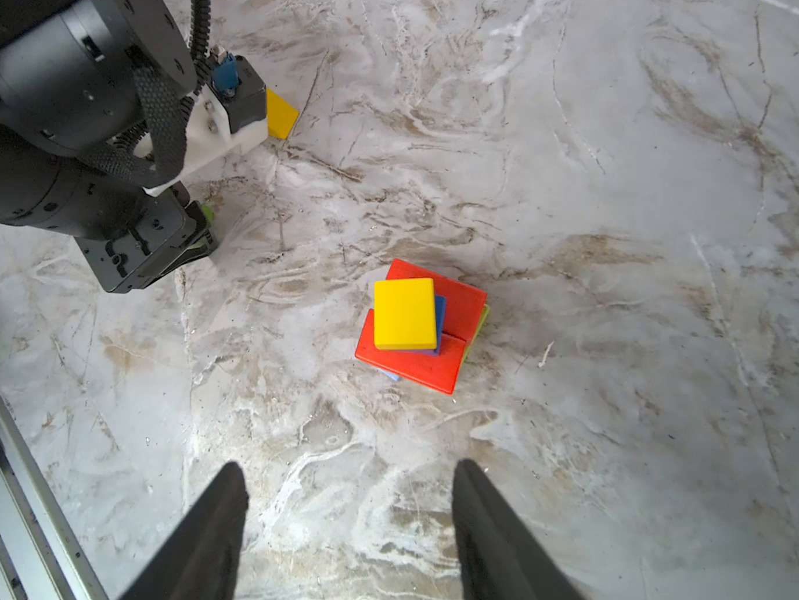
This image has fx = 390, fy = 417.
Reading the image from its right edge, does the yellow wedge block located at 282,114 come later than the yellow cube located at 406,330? yes
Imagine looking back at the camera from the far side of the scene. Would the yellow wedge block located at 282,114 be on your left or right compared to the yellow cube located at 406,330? right
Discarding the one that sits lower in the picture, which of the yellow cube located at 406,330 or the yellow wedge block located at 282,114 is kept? the yellow wedge block
